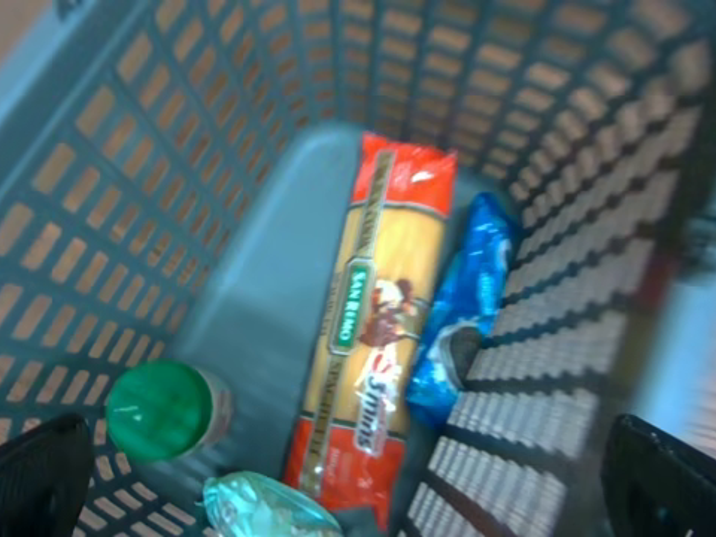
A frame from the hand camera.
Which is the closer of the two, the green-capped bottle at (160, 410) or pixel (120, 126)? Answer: pixel (120, 126)
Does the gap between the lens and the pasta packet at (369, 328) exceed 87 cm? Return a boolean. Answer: false
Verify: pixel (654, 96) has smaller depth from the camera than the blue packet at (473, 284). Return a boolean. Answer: true
